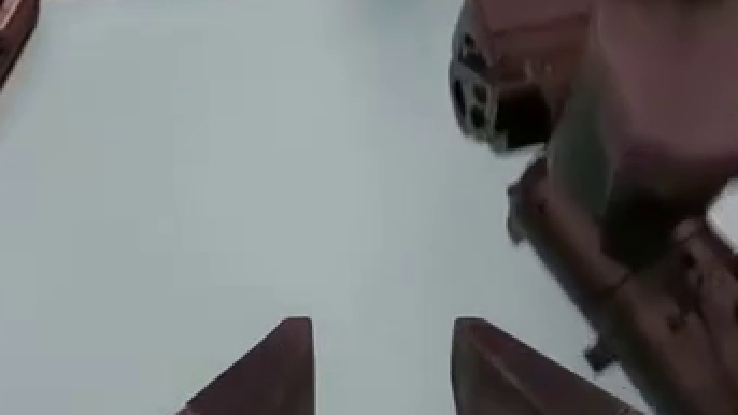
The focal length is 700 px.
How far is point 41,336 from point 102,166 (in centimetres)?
17.0

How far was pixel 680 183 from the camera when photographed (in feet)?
0.64

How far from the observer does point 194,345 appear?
0.47 meters

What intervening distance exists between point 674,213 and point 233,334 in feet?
1.09

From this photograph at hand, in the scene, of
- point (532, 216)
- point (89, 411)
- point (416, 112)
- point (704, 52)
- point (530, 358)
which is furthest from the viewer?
point (416, 112)

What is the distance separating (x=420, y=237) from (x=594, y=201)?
0.984 feet

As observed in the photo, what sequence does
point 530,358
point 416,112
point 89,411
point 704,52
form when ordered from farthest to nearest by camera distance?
point 416,112
point 89,411
point 704,52
point 530,358

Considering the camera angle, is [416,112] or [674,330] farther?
[416,112]

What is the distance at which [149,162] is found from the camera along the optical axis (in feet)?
1.96

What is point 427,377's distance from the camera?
1.487 feet

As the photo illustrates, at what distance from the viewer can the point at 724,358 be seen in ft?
0.76

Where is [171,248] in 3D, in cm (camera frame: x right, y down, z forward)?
(-15.5, 3.2, 53.2)

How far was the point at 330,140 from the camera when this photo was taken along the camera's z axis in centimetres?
60.3

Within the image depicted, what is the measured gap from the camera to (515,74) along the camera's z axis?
277 mm

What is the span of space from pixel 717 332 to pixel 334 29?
54.4 cm

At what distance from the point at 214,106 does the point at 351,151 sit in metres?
0.14

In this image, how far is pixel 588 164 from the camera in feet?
0.75

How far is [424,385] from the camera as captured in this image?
1.476ft

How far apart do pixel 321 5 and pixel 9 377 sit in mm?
476

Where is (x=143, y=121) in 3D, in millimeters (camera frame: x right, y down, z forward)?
(-209, -79, 631)

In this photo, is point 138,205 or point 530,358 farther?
point 138,205

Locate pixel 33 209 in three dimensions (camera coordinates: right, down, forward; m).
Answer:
(-0.283, 0.002, 0.566)

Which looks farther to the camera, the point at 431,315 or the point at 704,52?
the point at 431,315
